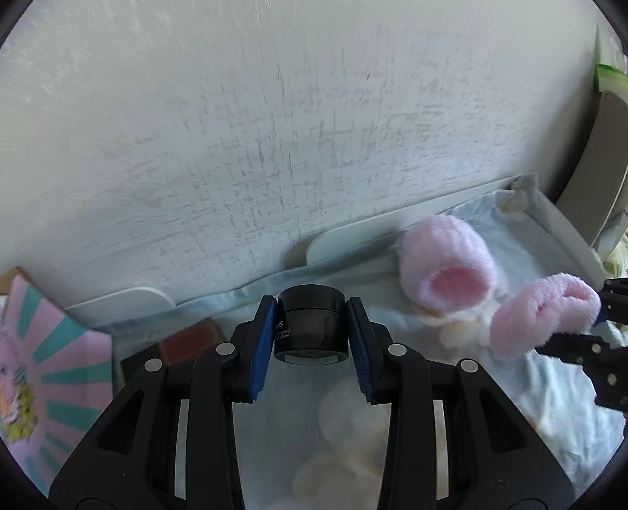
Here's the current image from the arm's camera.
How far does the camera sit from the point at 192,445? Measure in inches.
It's roughly 1.6 in from the lens.
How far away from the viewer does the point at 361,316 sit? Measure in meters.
It's 0.102 m away.
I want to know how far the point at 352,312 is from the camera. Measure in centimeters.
Estimated at 10.7 cm.
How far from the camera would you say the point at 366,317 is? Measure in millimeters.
Somewhere near 101 mm.
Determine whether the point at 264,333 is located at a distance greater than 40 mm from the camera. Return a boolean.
True
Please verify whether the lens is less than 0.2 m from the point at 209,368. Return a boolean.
True
